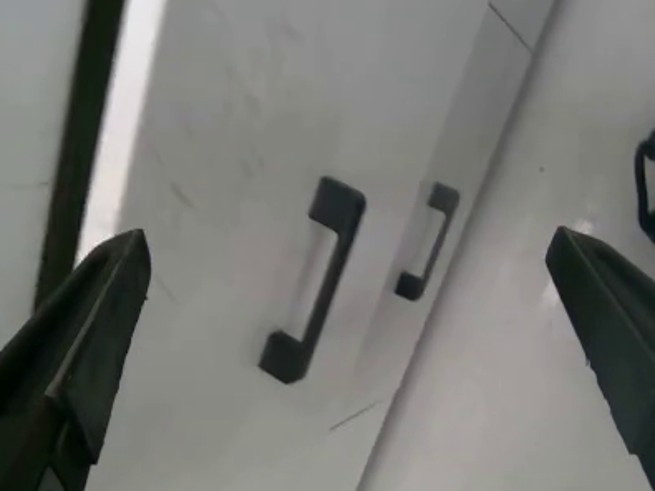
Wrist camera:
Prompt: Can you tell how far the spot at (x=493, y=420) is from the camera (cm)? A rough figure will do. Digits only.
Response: 64

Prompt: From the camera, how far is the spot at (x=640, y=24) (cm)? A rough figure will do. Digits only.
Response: 58

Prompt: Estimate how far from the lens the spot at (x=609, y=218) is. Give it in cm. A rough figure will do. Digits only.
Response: 59

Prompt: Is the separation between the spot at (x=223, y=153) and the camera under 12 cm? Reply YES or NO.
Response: NO

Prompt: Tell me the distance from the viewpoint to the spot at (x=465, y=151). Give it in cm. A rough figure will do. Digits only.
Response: 47

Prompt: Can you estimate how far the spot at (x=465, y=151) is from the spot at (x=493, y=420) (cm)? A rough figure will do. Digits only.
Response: 34

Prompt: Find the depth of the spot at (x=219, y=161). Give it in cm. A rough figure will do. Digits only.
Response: 24

